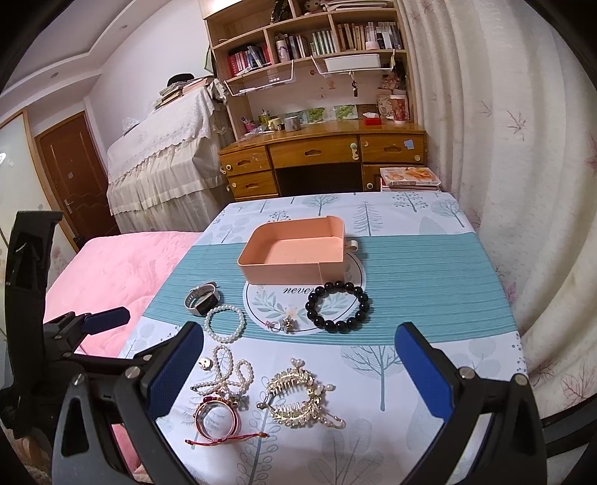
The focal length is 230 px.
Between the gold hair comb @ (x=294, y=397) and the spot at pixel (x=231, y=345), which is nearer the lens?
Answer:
gold hair comb @ (x=294, y=397)
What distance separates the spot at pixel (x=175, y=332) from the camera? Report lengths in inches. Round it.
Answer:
13
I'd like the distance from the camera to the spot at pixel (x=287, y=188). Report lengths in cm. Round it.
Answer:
141
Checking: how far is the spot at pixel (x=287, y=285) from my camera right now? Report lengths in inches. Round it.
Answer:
15
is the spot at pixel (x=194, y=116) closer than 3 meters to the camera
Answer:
Yes.
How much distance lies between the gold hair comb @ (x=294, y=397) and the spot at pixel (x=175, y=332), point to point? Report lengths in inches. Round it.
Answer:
9
